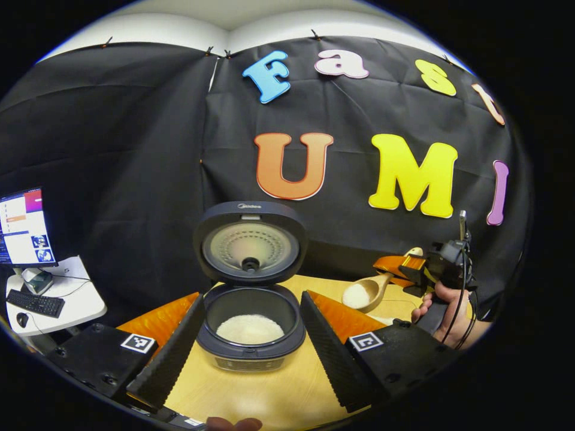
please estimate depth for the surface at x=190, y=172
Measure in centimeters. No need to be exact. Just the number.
76

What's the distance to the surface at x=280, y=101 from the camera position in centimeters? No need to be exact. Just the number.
67

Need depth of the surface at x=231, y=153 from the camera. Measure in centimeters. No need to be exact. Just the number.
76

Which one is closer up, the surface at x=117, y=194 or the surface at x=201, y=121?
surface at x=117, y=194

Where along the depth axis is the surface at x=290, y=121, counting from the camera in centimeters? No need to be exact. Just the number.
68

